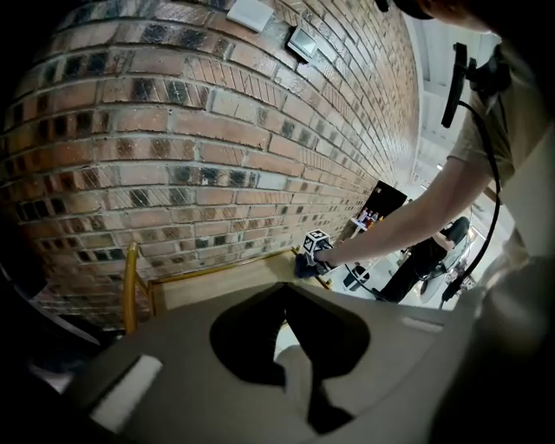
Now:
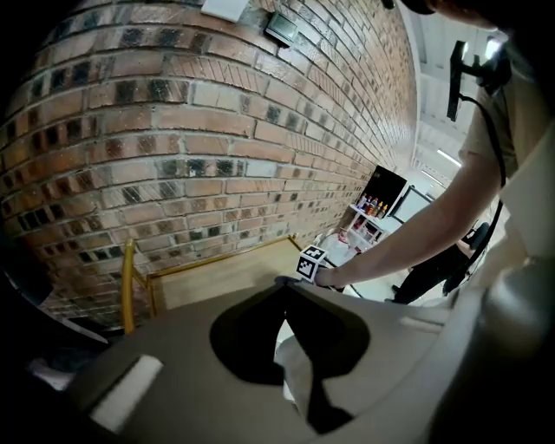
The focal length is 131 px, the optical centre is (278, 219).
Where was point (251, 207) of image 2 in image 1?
[258, 218]
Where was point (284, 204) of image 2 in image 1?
[289, 216]
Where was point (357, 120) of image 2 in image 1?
[363, 137]
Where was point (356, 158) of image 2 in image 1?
[360, 173]
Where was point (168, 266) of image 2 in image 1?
[170, 273]
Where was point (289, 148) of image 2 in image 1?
[299, 163]
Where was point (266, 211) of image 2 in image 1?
[272, 222]
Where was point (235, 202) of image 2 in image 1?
[244, 213]
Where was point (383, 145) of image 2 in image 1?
[386, 161]
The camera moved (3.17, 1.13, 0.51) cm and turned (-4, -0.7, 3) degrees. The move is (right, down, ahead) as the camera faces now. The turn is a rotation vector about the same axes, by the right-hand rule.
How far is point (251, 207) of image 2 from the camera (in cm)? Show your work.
Same point in image 1: (258, 218)
Lens distortion: small
Corrected for the turn = (258, 218) rotated by (4, 0.7, -3) degrees = (259, 210)
Shift in x = 259 - 251 = 8 px, too small to triangulate
Depth by eye: about 49.2 cm
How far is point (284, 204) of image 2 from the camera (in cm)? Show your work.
Same point in image 1: (289, 216)
Lens distortion: small
Corrected for the turn = (289, 216) rotated by (4, 0.7, -3) degrees = (290, 206)
Shift in x = 290 - 284 = 6 px, too small to triangulate
Depth by eye: about 60.0 cm
